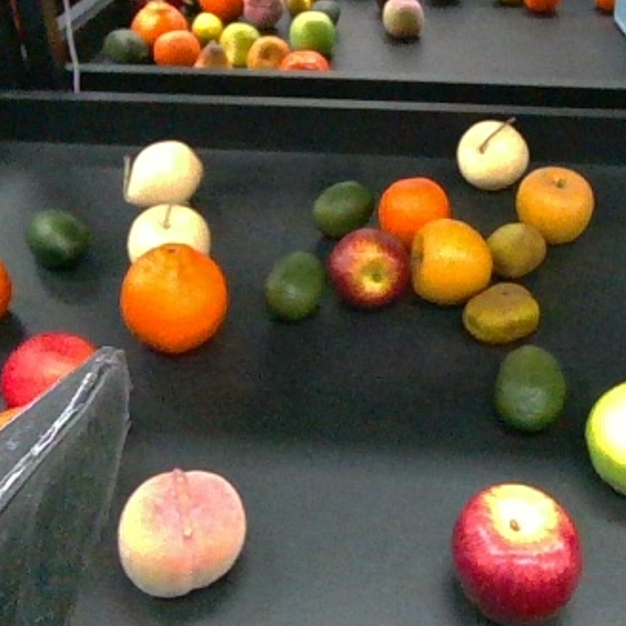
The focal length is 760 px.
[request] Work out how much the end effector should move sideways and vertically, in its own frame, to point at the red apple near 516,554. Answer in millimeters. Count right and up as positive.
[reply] (81, -346)
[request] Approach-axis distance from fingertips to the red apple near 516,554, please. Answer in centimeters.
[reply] 21.9
